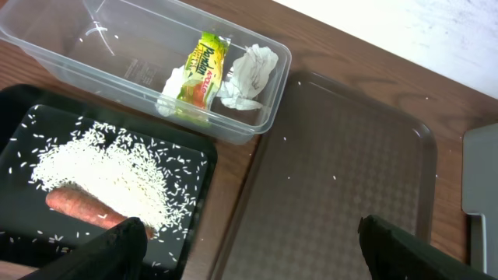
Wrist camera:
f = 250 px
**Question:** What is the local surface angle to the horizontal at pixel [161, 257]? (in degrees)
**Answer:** 0

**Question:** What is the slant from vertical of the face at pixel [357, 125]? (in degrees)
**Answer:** 89

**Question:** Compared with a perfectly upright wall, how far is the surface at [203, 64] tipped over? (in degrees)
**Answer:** 62

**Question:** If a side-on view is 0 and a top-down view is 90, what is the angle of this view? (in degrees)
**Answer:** 69

